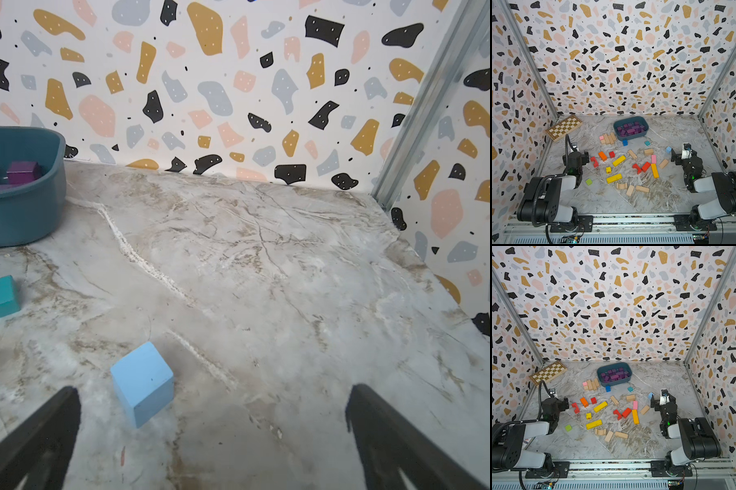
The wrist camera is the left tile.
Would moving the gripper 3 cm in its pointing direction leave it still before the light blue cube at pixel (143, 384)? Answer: yes
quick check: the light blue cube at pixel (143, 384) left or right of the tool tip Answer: left
